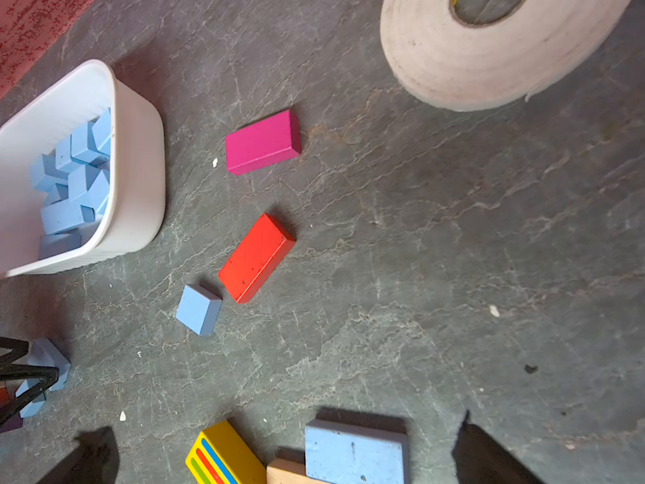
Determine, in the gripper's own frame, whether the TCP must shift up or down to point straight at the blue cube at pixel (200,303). Down.
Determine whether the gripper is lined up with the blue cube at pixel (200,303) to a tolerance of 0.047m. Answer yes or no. No.
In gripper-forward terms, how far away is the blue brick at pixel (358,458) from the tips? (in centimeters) About 6.8cm.
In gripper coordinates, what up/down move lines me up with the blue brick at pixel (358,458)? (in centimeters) Down by 10.0cm.
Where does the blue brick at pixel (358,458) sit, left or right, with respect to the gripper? Right.
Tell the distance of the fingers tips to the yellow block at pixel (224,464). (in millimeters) About 163mm.
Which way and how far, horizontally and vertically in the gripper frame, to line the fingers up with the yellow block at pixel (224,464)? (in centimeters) Left by 4.0cm, down by 13.3cm.
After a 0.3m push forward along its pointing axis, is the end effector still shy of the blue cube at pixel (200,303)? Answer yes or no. No.
